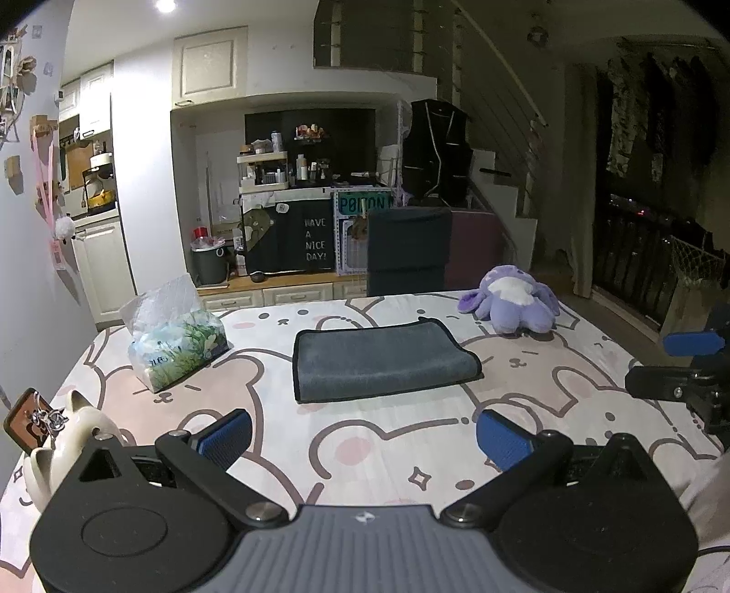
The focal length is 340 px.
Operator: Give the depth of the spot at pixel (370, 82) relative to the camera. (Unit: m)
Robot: ~1.658 meters
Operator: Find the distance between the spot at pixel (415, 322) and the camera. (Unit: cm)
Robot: ~71.2 centimeters
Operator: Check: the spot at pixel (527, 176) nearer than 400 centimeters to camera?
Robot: Yes
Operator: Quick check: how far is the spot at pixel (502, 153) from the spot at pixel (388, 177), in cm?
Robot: ~87.4 centimeters
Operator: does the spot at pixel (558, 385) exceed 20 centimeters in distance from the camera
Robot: Yes
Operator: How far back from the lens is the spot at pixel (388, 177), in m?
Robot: ~2.183 meters
